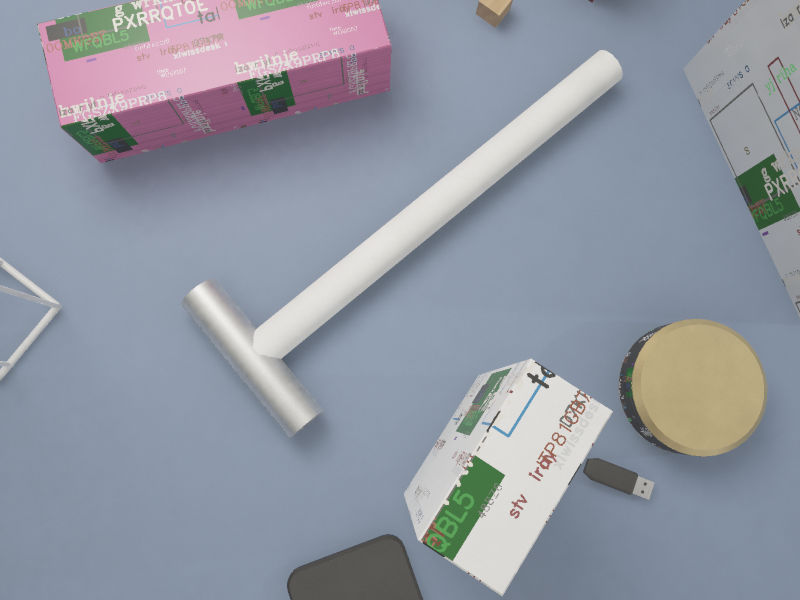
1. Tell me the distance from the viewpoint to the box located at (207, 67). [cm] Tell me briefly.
The depth is 45.5 centimetres.
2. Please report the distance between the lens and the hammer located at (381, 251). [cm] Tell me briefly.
Roughly 48.5 centimetres.
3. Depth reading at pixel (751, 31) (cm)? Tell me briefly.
It's 45.0 centimetres away.
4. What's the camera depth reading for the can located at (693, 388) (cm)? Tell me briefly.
Estimated at 46.9 centimetres.
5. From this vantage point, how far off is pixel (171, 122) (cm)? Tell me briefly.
Around 48.1 centimetres.
